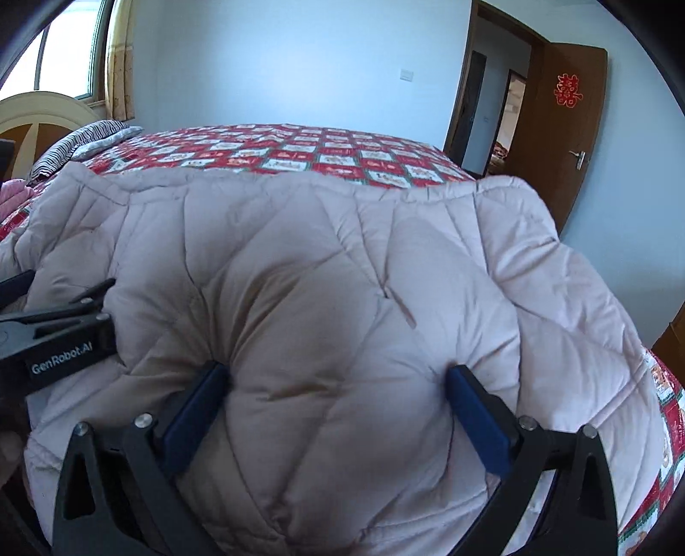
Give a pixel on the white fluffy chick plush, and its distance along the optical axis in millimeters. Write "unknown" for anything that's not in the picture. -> unknown
does pixel x=296, y=284 sit further than 50 millimetres away from the lens
Reply YES or NO. -> YES
Is the camera closer to pixel x=470, y=374 than to pixel x=198, y=128? Reply YES or NO. -> YES
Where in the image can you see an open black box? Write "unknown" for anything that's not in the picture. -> unknown
